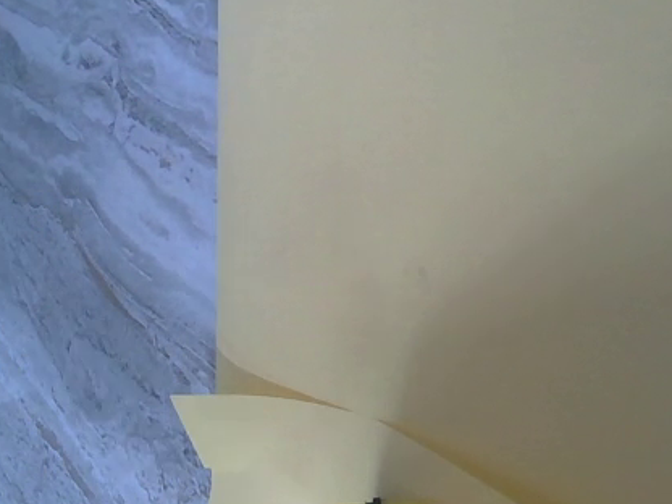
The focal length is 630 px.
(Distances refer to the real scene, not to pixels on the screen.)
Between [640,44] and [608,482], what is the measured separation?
48mm

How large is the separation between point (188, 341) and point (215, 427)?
0.054 ft

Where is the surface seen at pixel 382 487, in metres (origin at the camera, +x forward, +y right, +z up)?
(0.090, 0.007, -0.034)

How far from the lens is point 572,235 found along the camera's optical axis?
0.225 feet

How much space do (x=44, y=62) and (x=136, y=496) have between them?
3.69 inches

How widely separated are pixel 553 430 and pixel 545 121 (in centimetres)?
3.6

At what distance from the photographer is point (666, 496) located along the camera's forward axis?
0.066 m

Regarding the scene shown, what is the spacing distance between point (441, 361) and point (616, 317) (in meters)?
0.024

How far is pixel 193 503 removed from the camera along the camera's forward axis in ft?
0.411

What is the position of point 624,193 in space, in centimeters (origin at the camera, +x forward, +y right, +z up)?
(6.4, 3.0, 0.6)

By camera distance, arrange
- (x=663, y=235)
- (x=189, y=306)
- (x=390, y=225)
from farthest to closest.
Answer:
1. (x=189, y=306)
2. (x=390, y=225)
3. (x=663, y=235)

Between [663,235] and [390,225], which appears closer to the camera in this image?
[663,235]

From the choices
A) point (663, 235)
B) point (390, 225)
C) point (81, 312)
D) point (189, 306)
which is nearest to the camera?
point (663, 235)

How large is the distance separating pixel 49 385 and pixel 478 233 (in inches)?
4.89

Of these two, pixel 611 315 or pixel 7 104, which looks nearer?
pixel 611 315

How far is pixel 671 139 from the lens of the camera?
6.1 cm

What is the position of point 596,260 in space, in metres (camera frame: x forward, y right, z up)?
(0.067, 0.028, -0.001)

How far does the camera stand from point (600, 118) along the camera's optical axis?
65mm

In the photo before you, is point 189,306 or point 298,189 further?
point 189,306

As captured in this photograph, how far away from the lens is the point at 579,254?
6.8 cm

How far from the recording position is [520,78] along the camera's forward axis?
7.0cm

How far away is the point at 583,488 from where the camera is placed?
0.235ft

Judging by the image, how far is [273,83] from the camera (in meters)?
0.093
